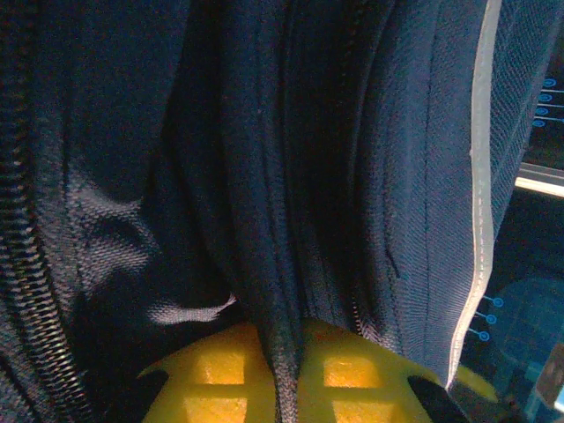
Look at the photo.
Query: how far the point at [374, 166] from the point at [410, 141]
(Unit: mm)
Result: Around 12 mm.
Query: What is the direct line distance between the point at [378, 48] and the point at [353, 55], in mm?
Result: Somewhere around 5 mm.
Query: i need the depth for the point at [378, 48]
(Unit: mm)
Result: It's 70 mm away.
